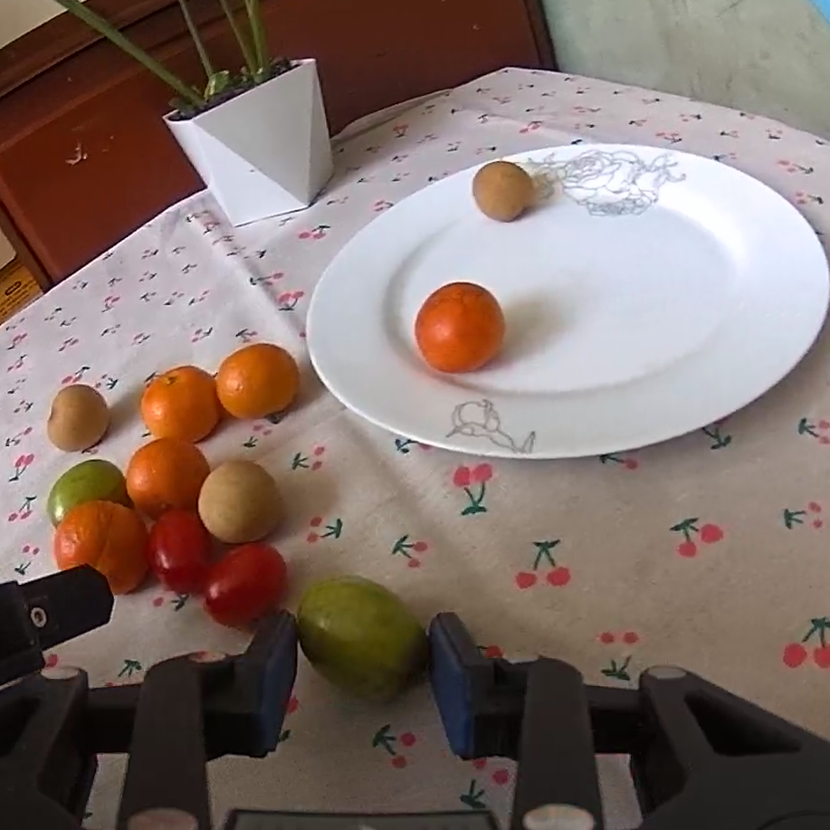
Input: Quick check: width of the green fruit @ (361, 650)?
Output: 3.1 cm
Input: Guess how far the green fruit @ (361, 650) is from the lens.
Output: 13.4 cm
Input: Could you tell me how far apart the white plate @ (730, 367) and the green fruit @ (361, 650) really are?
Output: 14.1 cm
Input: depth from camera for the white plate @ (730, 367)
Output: 18.2 cm
